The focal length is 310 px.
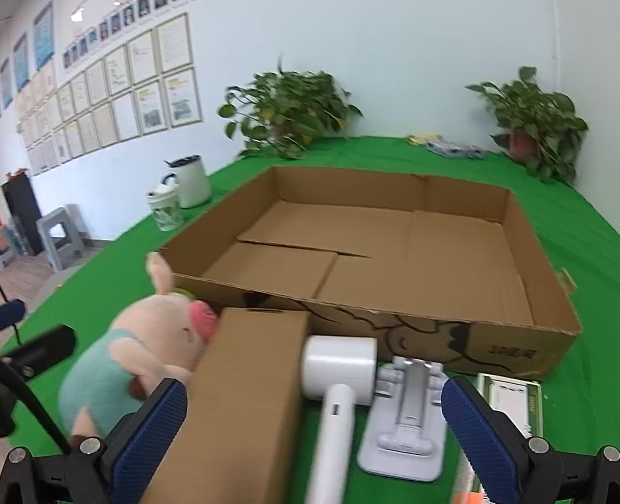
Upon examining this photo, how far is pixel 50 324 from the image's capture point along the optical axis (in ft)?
1.162

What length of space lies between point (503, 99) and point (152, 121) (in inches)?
69.14

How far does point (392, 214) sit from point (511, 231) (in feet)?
0.677

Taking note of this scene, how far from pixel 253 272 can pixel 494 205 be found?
42.2cm

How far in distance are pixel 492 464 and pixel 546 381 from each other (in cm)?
24.4

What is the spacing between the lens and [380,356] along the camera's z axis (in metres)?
0.266

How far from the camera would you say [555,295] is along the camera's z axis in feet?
0.779

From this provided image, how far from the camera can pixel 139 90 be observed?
144.4cm

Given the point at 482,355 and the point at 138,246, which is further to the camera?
the point at 138,246

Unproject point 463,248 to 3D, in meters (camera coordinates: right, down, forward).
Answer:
(0.222, -0.010, 0.407)

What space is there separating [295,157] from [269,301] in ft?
2.525

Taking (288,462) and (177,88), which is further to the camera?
(177,88)

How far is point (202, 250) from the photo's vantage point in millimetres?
409

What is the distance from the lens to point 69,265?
213.0 cm

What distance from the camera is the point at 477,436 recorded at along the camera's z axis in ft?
0.234

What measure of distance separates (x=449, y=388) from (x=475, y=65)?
1.299 m

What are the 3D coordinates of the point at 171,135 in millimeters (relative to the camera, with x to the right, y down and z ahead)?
(-783, -689, 1546)

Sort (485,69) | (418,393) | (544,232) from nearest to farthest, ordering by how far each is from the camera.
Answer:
1. (418,393)
2. (544,232)
3. (485,69)

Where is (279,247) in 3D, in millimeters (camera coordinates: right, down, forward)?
(-46, -7, 455)

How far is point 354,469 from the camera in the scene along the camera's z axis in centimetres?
18.1

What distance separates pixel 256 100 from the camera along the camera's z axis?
110.4cm

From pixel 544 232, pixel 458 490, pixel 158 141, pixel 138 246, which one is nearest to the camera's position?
pixel 458 490

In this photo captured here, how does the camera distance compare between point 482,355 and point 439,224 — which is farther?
point 439,224
